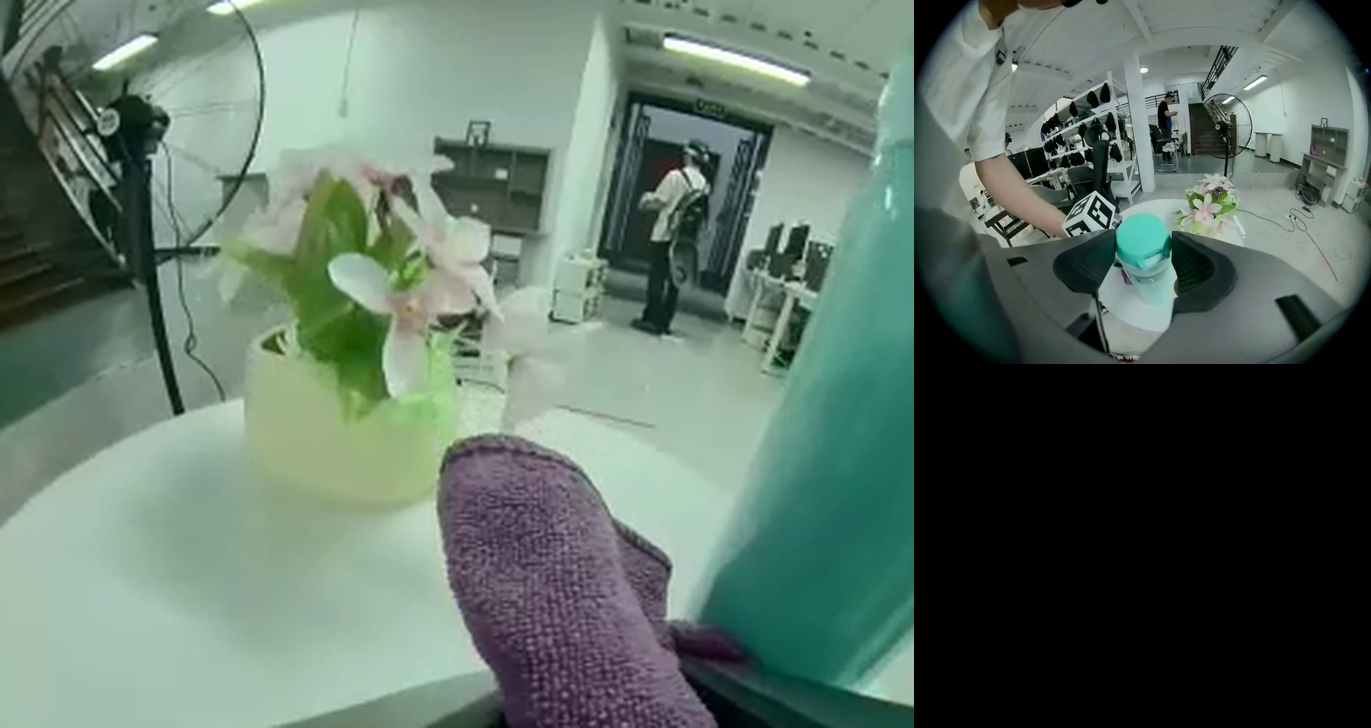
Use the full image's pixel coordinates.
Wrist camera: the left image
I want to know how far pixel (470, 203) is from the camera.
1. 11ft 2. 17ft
1. 11ft
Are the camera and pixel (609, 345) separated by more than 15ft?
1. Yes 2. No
2. No
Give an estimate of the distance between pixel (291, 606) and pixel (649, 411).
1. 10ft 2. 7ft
2. 7ft
